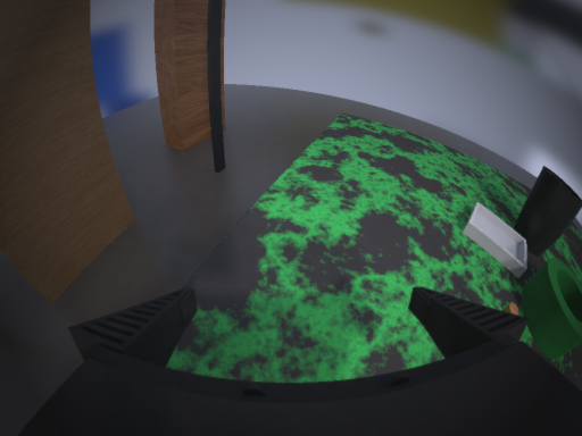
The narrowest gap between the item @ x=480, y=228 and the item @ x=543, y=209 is 1.5 cm.
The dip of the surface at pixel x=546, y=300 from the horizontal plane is 90°.
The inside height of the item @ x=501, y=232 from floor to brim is 1.2 cm.
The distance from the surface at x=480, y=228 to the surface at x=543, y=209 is 13.2 cm.
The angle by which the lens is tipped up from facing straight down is 49°.
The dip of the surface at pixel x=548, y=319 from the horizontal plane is 90°.
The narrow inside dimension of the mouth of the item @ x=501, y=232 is 6.9 cm.
